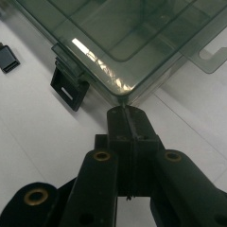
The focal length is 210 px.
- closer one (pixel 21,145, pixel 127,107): pixel 127,107
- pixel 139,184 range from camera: 3 in
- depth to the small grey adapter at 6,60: 6 in
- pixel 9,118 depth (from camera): 6 in
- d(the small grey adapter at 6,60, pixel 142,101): 4 in
